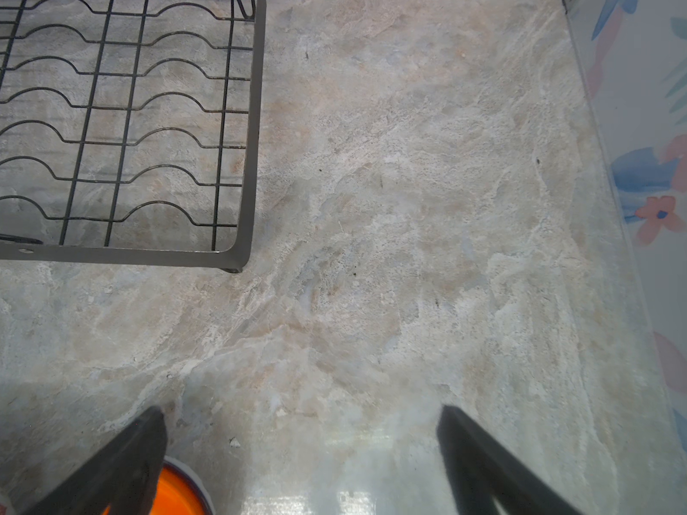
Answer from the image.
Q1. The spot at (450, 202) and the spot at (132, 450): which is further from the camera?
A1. The more distant is the spot at (450, 202).

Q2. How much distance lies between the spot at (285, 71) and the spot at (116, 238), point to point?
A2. Roughly 23.5 cm in a straight line.

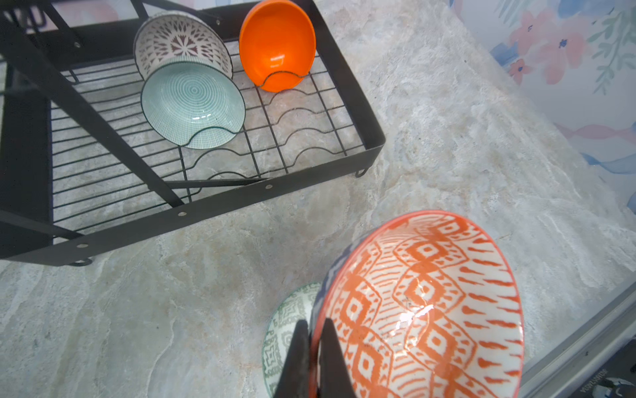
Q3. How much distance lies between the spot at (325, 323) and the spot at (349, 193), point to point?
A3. Roughly 25.3 cm in a straight line.

